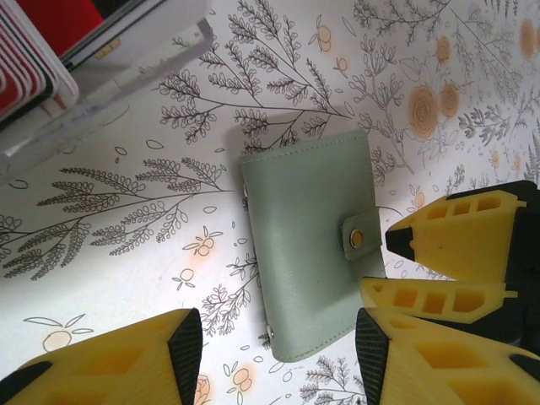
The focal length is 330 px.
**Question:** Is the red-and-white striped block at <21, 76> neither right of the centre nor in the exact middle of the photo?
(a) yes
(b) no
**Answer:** (a)

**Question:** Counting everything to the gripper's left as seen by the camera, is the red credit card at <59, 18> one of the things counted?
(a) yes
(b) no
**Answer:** (a)

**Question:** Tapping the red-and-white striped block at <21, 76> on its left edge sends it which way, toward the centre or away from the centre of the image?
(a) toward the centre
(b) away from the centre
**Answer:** (a)

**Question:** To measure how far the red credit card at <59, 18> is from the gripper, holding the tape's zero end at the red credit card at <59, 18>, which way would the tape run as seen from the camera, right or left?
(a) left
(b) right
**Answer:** (b)

